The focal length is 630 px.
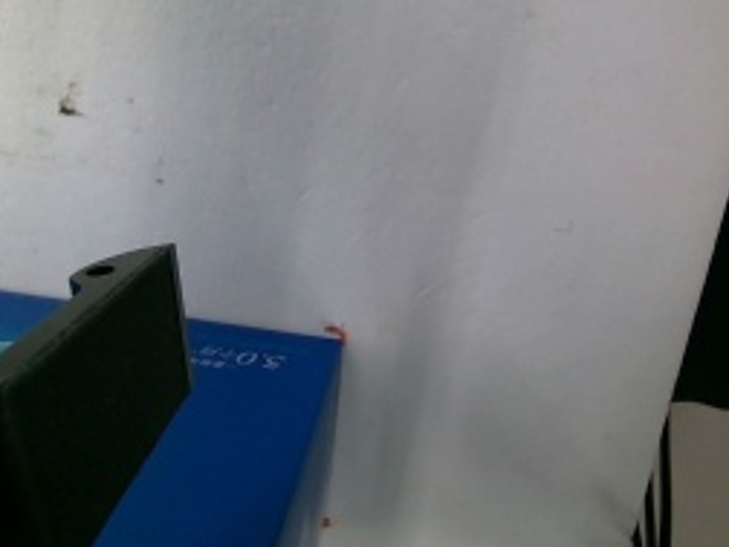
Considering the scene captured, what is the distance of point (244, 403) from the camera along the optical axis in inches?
8.41

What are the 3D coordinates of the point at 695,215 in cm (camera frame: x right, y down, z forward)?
(13.2, -2.3, 23.9)

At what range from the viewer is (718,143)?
229 mm

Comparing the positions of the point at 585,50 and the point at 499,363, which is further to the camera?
the point at 499,363

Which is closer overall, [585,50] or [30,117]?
[585,50]

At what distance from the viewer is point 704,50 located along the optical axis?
22.0 cm

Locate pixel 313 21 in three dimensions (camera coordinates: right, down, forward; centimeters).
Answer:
(-1.8, -9.3, 23.1)

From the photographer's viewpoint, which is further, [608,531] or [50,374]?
[608,531]

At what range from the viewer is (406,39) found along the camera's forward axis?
0.23 meters

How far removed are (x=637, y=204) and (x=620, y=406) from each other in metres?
0.09

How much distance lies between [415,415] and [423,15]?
0.17 metres

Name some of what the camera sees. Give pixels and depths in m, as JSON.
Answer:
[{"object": "box", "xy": [229, 487], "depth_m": 0.174}]

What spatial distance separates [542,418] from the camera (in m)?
0.27

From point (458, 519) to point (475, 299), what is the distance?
4.31 inches

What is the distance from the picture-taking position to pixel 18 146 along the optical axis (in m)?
0.26

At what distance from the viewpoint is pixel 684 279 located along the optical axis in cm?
24.7

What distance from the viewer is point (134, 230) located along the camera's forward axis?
26.4 centimetres

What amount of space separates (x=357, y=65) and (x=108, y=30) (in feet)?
0.31
